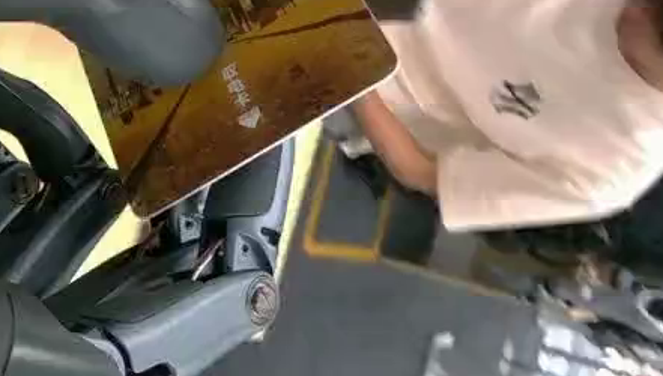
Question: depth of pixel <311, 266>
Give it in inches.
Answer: Estimated at 90.7 inches.

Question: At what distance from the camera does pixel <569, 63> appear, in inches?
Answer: Roughly 35.8 inches.

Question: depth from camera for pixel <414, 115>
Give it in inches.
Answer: Looks like 43.5 inches.

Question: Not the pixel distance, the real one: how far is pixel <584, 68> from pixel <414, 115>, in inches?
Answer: Looks like 11.0 inches.

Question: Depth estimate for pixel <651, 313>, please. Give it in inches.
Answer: Pixel <651, 313> sits about 77.0 inches away.

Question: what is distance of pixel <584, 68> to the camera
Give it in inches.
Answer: I'd estimate 35.5 inches.

